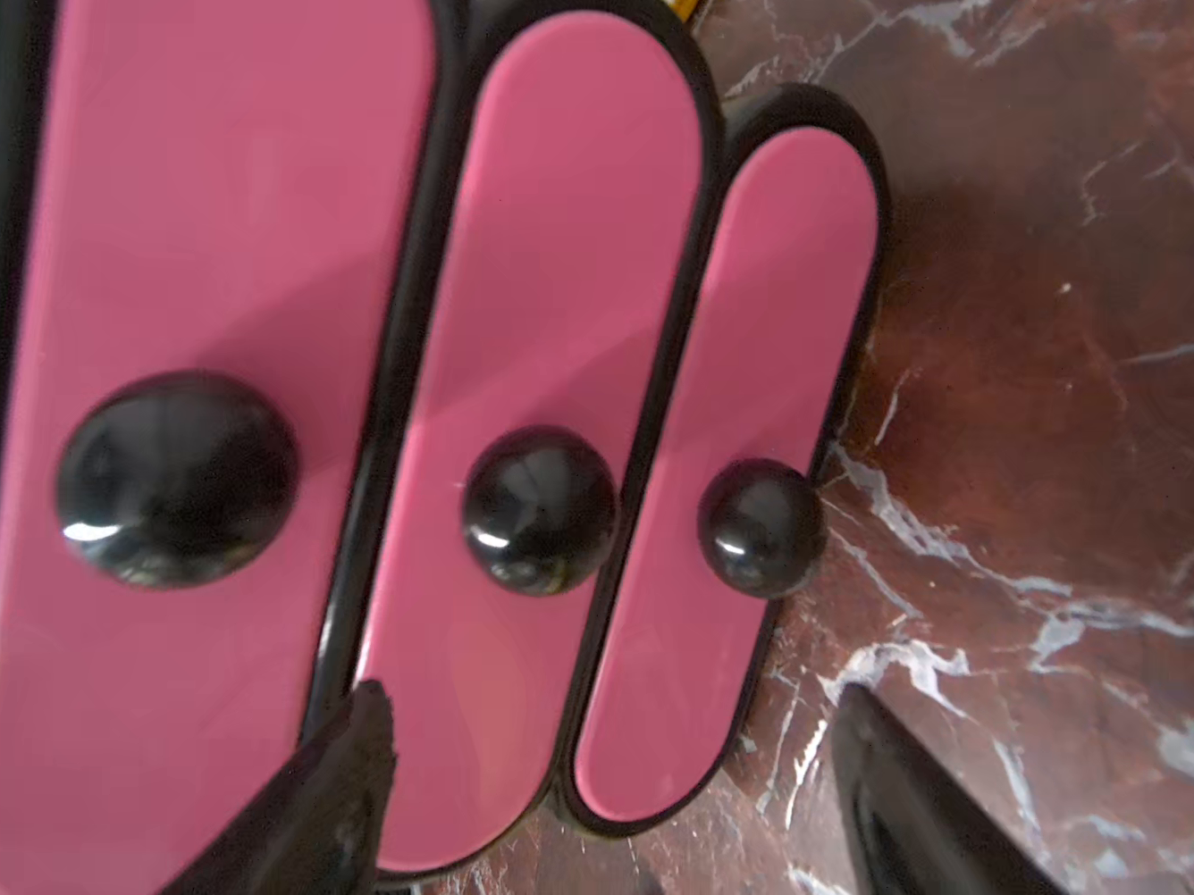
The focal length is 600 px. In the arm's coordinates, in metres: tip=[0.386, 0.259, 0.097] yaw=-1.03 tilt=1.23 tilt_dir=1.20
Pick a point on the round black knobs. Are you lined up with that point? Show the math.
Round black knobs: pixel (538, 509)
Spot straight below the gripper: (947, 685)
Error right in the picture: about -0.013 m
Error up in the picture: about 0.030 m
Picture right, in the arm's axes = (cos(yaw), sin(yaw)) = (cos(-1.03), sin(-1.03)) = (0.515, -0.857)
Picture up, in the arm's axes = (-sin(yaw), cos(yaw)) = (0.857, 0.515)
Move = error right * picture right + error up * picture up = -0.013 * (0.515, -0.857) + 0.030 * (0.857, 0.515) = (0.019, 0.027) m
New position = tip + move = (0.386, 0.259) + (0.019, 0.027) = (0.405, 0.286) m
Length of the move = sqrt(0.019^2 + 0.027^2) = 0.033 m
Lined up (within 0.02 m)? 0.033 >= 0.02, so no
